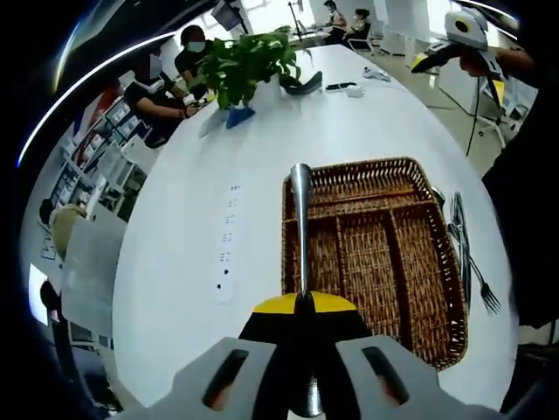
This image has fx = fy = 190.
- please estimate depth for the potted plant near (253, 66)
Reply in plain English.
- Approximately 39.2 cm.
- please estimate depth for the long white table near (175, 254)
Reply in plain English.
- Approximately 37.8 cm.
- please estimate depth for the wicker tray near (371, 262)
Reply in plain English.
- Approximately 26.1 cm.
- please estimate depth for point (445, 199)
Reply in plain English.
- Approximately 26.9 cm.
- please estimate depth for point (323, 131)
Reply in plain English.
- Approximately 44.7 cm.
- please estimate depth for point (249, 81)
Reply in plain English.
- Approximately 43.1 cm.
